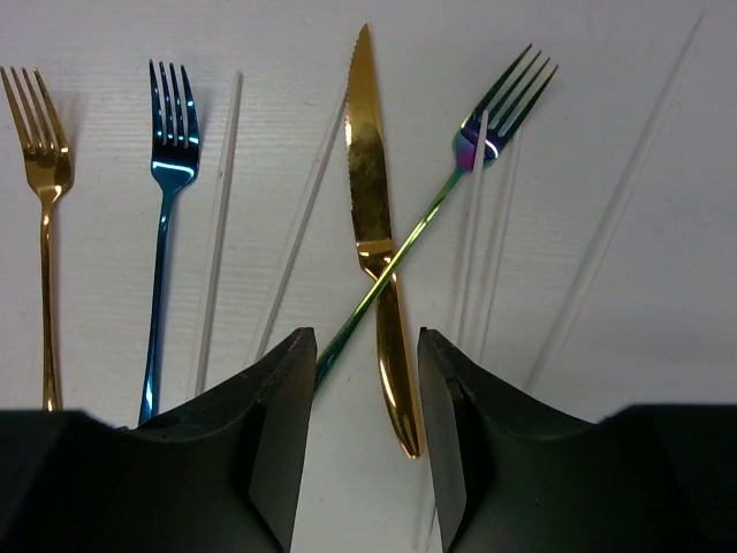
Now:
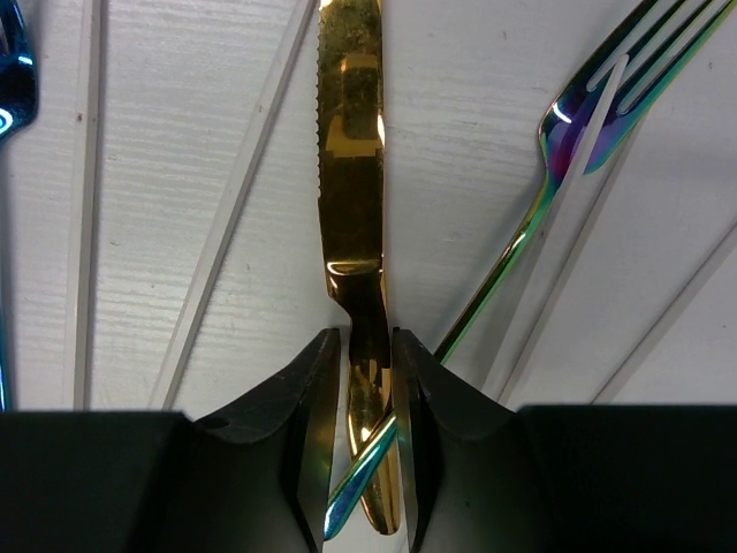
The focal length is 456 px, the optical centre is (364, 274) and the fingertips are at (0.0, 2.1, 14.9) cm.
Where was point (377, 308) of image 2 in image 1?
[390, 275]
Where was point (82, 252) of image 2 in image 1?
[213, 255]
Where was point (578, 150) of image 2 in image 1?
[477, 154]
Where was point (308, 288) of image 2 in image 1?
[347, 270]
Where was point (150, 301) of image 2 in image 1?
[250, 286]
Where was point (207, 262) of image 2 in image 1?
[285, 257]
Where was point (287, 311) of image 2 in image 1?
[335, 287]
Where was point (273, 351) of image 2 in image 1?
[327, 316]
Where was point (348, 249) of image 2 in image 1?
[370, 236]
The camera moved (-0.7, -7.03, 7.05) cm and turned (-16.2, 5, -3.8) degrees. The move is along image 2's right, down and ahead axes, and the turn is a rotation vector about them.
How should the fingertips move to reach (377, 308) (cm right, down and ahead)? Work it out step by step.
Match in image 1: (390, 275)
Lens distortion: small
With the camera's turn undone = (390, 275) rotated by (16.2, -5, 3.8) degrees = (354, 143)
Shift in y = 143 - 308 = -165 px
Pixels from centre = 143 - 274 = -131 px
Depth = (focal length * move down - pixels from centre * move ahead) / shift = (456 * (-7.03) - (-131) * 7.05) / (-165) = (-3205.68 - (-923.55)) / (-165) = -2282.13 / (-165) = 13.8 cm
Right of the camera = (x - centre x) * depth / focal length = (377 - 364) * 13.8 / 456 = 0.4 cm
Down from the camera = (y - centre y) * depth / focal length = (308 - 274) * 13.8 / 456 = 1.0 cm
Offset = (right, down, depth) - fingertips = (0.4, 1.0, 13.8) - (0.0, 2.1, 14.9) = (0.4, -1.1, -1.1) cm
Would the fingertips close on that exact spot? maybe
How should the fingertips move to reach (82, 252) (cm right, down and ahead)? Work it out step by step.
Match in image 1: (213, 255)
Lens distortion: small
With the camera's turn undone = (213, 255) rotated by (16.2, -5, 3.8) degrees = (163, 105)
Shift in y = 105 - 252 = -147 px
Pixels from centre = 105 - 274 = -169 px
Depth = (focal length * move down - pixels from centre * move ahead) / shift = (456 * (-7.03) - (-169) * 7.05) / (-147) = (-3205.68 - (-1191.45)) / (-147) = -2014.23 / (-147) = 13.7 cm
Right of the camera = (x - centre x) * depth / focal length = (82 - 364) * 13.7 / 456 = -8.5 cm
Down from the camera = (y - centre y) * depth / focal length = (252 - 274) * 13.7 / 456 = -0.7 cm
Offset = (right, down, depth) - fingertips = (-8.5, -0.7, 13.7) - (0.0, 2.1, 14.9) = (-8.5, -2.8, -1.2) cm
Would the fingertips close on that exact spot? no
